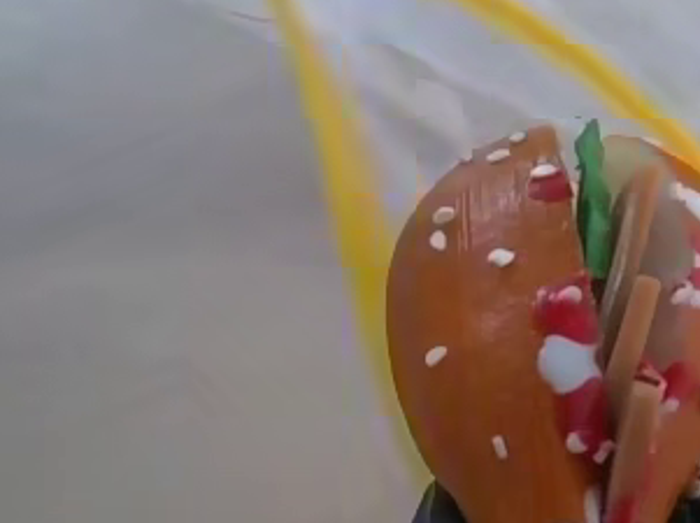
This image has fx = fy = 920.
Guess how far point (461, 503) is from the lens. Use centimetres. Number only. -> 6.9
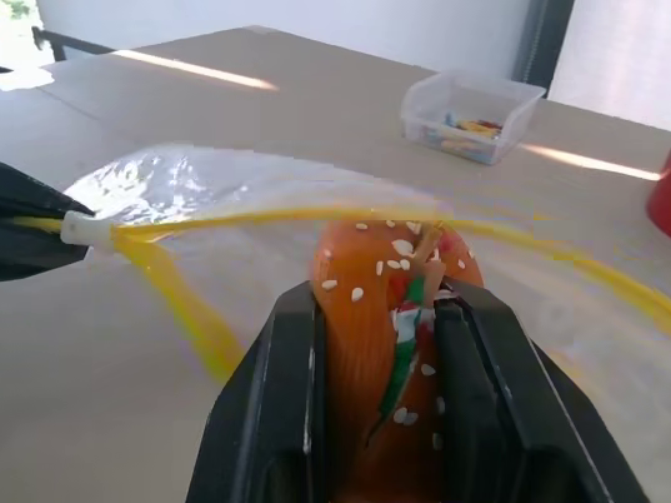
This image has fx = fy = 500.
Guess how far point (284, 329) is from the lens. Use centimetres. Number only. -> 6.9
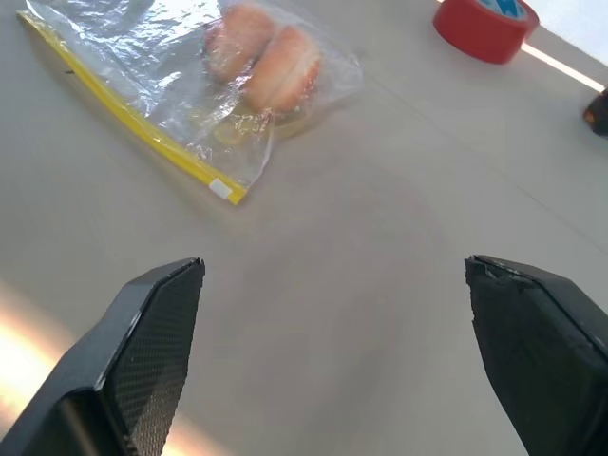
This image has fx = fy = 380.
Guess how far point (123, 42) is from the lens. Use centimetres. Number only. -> 25.4
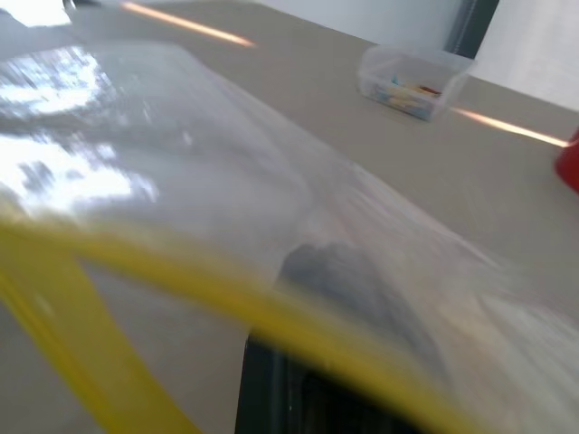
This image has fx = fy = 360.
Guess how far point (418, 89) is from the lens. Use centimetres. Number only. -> 41.3
